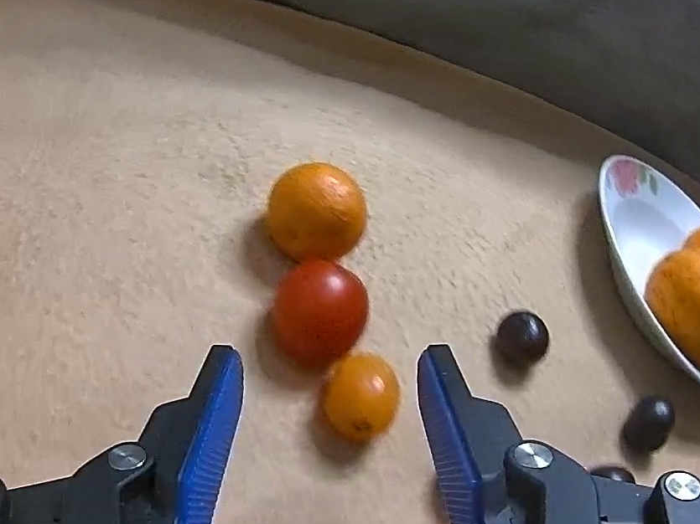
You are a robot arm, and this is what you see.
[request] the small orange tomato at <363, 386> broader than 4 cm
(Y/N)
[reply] N
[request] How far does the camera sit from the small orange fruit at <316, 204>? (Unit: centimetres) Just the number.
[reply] 17.1
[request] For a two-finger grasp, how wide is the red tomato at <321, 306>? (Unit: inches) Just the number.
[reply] 1.1
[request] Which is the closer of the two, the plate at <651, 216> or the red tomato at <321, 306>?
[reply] red tomato
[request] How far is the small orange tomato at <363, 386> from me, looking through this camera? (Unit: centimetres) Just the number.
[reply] 14.7
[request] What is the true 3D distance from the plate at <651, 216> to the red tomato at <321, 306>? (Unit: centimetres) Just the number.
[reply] 27.5
